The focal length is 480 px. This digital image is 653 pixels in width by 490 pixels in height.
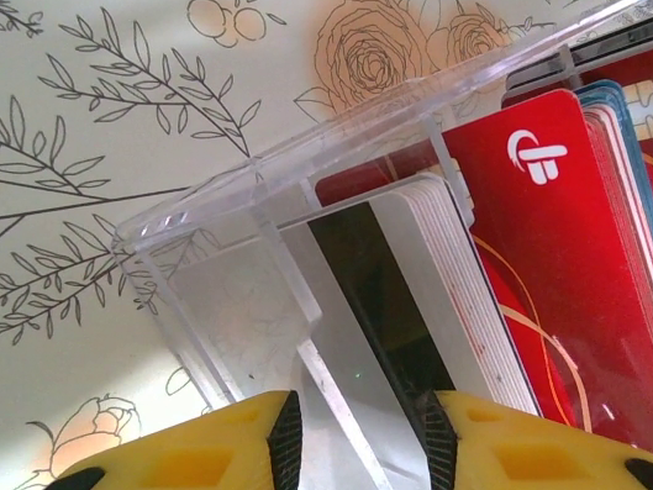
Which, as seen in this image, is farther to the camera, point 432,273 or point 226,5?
point 226,5

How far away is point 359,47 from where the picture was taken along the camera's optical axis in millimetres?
134

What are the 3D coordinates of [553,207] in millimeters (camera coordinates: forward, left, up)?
(85, -42, 7)

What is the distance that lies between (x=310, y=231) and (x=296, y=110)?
0.05 m

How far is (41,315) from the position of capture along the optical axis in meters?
0.10

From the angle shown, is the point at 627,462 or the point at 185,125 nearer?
the point at 627,462

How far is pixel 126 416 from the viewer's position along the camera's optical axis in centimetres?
10.9

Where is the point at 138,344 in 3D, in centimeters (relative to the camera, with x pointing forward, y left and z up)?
(11.0, 4.2, -2.2)

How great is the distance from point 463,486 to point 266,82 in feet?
0.33

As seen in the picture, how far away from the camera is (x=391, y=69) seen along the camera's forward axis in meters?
0.14

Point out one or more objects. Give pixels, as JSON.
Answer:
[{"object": "stand", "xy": [233, 279]}]

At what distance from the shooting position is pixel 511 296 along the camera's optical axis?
0.10 m

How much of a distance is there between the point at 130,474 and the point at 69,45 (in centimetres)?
8.6

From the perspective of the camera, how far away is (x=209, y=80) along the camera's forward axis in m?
0.12

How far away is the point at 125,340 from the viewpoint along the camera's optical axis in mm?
108

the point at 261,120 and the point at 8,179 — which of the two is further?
the point at 261,120

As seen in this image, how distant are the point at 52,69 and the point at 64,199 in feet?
0.09

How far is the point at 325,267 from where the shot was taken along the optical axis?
0.09 metres
